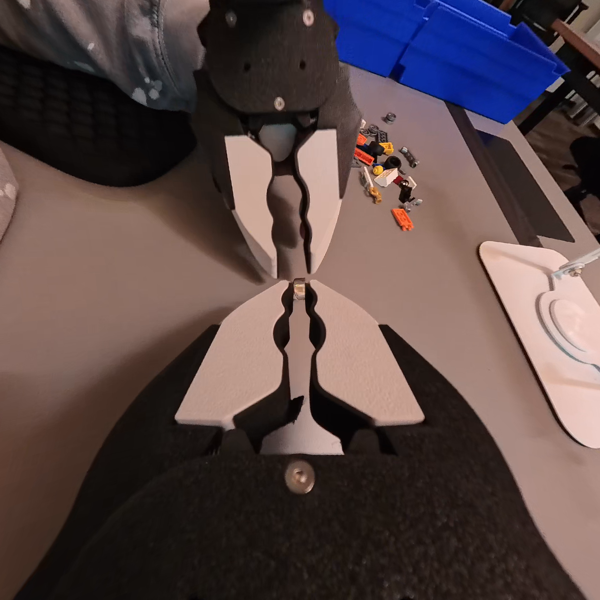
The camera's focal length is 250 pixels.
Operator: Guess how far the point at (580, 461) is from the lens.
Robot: 22cm
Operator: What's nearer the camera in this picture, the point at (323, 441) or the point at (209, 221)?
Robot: the point at (323, 441)
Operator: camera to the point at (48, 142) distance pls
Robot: 19cm
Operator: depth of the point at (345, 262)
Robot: 24cm
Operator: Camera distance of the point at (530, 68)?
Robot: 44cm
